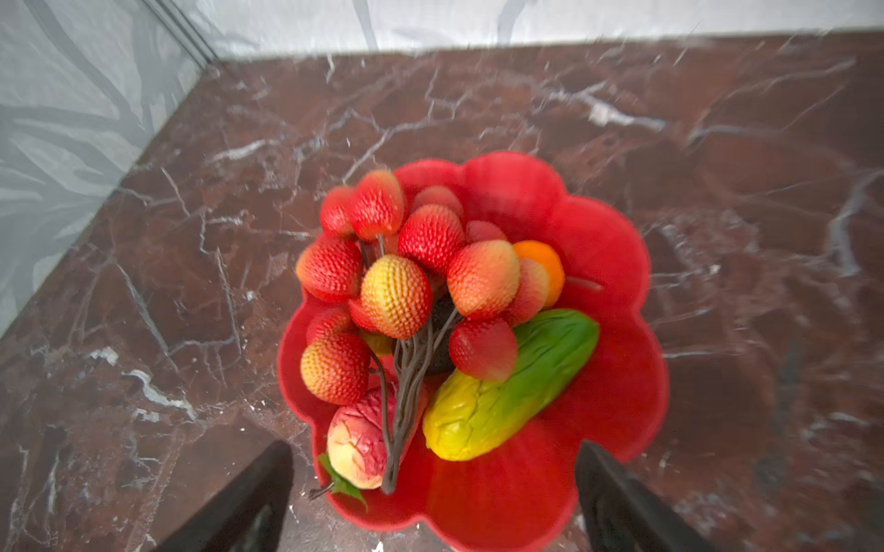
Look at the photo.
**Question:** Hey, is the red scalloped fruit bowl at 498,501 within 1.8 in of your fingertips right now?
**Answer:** no

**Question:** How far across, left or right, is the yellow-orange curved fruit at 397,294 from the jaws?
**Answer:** 1.4 cm left

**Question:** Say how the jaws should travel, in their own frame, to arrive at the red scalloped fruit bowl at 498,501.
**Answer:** 4.0 cm right, 9.5 cm down, 4.1 cm forward

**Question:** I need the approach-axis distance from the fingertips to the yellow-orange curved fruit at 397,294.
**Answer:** 7.0 cm

